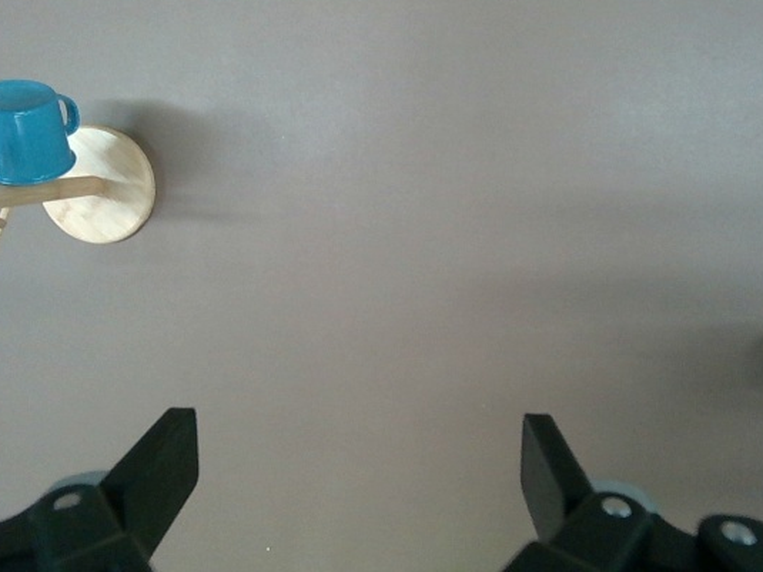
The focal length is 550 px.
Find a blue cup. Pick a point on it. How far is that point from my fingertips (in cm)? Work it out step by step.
Where the fingertips would meet: at (360, 444), depth ≈ 16.4 cm
Blue cup: at (22, 126), depth ≈ 46.0 cm
Ahead = object depth - fingertip depth = 46.0 - 16.4 = 29.6 cm
Right of the fingertips ≈ -30.3 cm
Down from the fingertips ≈ -15.4 cm
Straight-line distance = √(ahead² + right² + down²) = √(29.6² + (-30.3)² + (-15.4)²) = 45.1 cm
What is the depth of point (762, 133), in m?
0.58
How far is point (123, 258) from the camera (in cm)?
63.5
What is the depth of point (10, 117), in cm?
45.2
